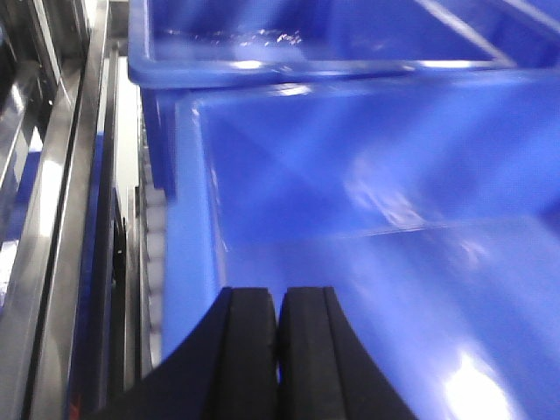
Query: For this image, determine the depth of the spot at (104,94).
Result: Its depth is about 0.640 m.
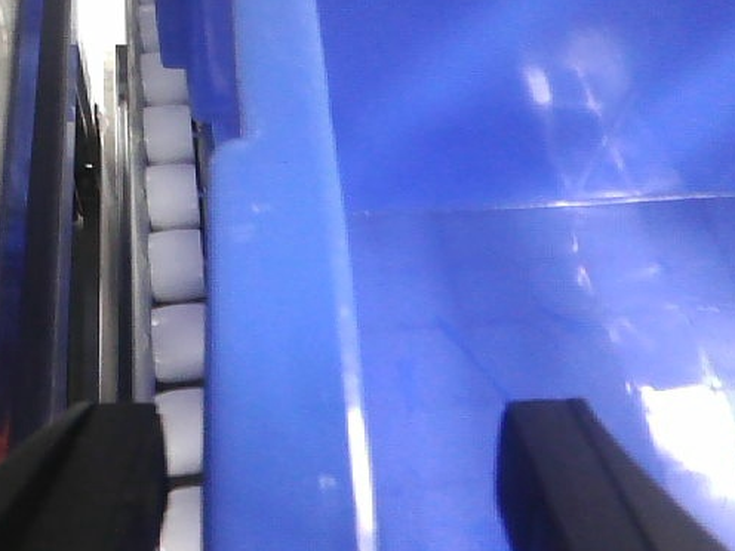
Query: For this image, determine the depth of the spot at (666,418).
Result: Its depth is about 0.297 m.
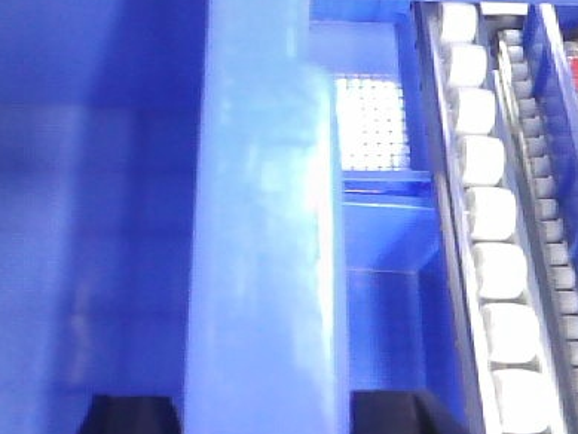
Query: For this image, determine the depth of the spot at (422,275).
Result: Its depth is about 0.938 m.
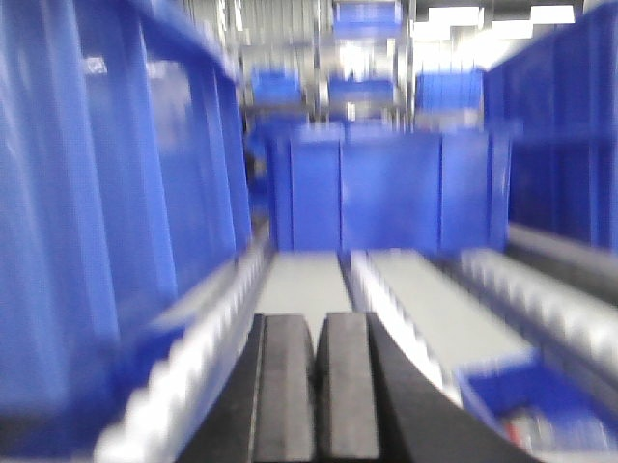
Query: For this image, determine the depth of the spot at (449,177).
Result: Its depth is about 0.626 m.
